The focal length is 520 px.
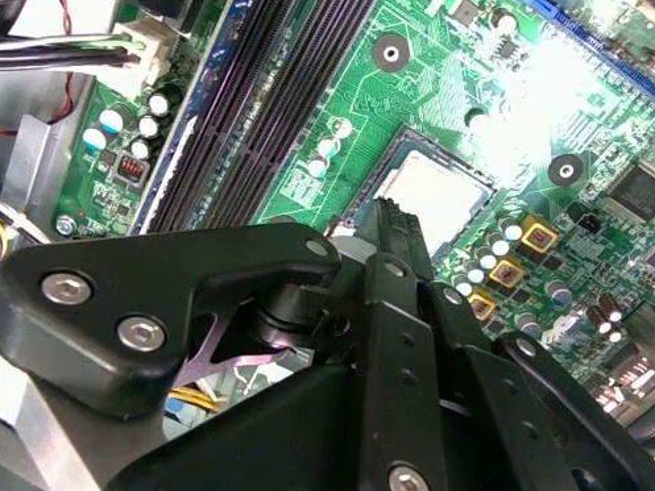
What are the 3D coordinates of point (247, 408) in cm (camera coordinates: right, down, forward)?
(-1.1, 2.3, 7.2)

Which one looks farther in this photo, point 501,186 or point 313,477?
point 501,186

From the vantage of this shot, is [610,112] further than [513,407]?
Yes

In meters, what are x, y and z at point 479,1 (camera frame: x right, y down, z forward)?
(0.047, -0.076, 0.163)

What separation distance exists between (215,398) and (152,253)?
0.527 ft

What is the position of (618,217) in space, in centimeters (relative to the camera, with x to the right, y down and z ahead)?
(11.0, -1.1, 19.2)

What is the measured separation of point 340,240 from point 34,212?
0.142m

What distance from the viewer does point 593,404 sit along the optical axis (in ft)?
0.346

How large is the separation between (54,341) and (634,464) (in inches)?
3.90

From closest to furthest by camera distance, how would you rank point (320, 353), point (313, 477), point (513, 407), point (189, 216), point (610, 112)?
1. point (313, 477)
2. point (513, 407)
3. point (320, 353)
4. point (610, 112)
5. point (189, 216)

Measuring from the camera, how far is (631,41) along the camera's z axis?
124 mm

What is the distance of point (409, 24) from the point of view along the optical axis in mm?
168

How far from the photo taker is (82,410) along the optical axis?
0.229 ft

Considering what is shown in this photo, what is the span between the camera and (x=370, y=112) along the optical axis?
0.181 m

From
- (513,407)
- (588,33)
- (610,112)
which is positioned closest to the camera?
(513,407)

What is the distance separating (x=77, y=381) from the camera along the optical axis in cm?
6.9

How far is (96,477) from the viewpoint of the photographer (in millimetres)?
63

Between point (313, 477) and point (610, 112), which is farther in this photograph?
point (610, 112)

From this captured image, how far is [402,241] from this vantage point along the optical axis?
0.474 feet

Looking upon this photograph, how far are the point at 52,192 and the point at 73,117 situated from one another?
33 millimetres

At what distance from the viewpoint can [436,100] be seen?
17.8cm
